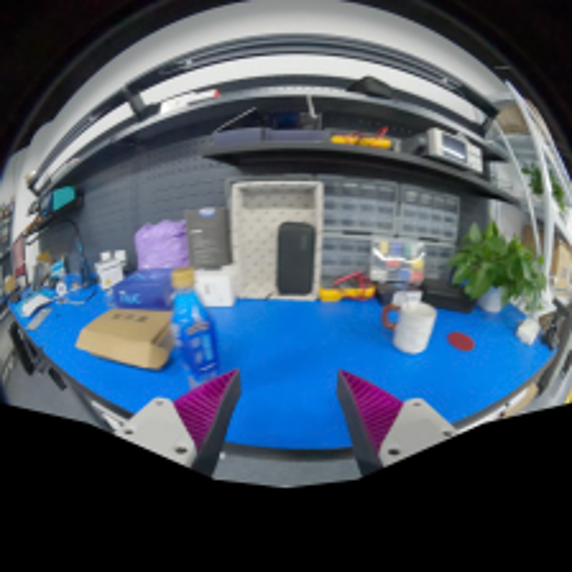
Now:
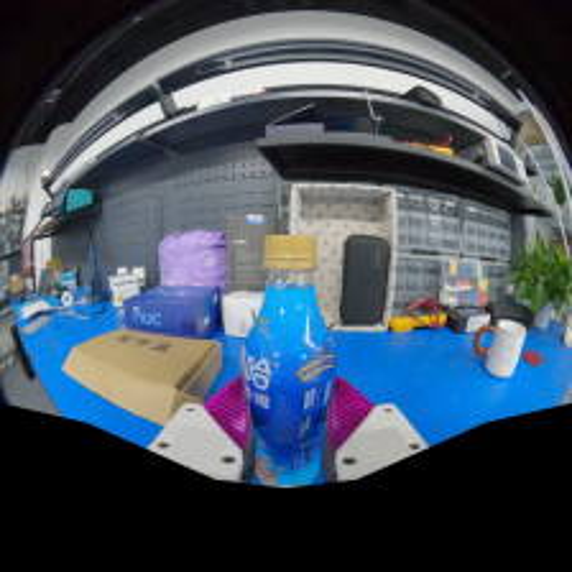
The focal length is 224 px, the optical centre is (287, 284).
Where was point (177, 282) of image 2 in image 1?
[151, 265]
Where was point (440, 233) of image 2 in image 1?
[374, 216]
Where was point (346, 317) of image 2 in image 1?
[282, 288]
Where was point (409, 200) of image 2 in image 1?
[342, 188]
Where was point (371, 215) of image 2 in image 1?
[304, 203]
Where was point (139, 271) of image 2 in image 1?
[120, 254]
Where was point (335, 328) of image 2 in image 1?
[273, 296]
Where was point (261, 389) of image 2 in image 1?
[177, 334]
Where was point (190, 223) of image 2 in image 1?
[160, 210]
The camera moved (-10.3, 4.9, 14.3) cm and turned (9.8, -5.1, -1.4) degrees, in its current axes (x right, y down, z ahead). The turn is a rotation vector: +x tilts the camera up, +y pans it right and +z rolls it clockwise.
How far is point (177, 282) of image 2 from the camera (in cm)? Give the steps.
Match in image 1: (151, 265)
Lens distortion: too large to triangulate
Depth ≈ 57.7 cm
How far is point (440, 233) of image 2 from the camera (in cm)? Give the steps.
Match in image 1: (374, 216)
Lens distortion: too large to triangulate
Depth ≈ 52.7 cm
